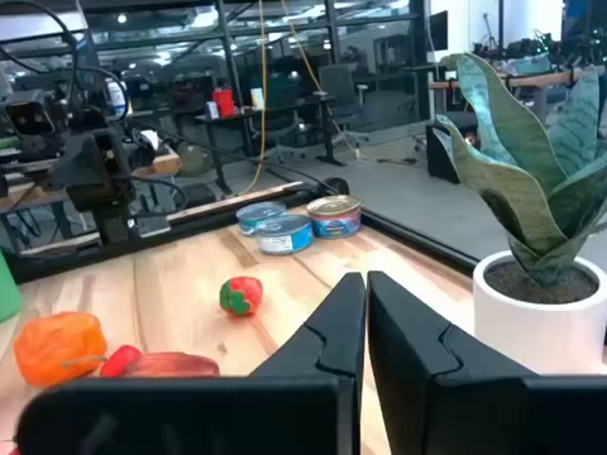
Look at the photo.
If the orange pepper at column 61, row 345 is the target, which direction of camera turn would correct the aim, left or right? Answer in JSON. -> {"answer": "left"}
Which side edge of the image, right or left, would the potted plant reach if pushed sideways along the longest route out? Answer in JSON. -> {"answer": "left"}
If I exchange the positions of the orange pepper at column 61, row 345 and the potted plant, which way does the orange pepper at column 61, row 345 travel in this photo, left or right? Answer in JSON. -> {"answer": "right"}
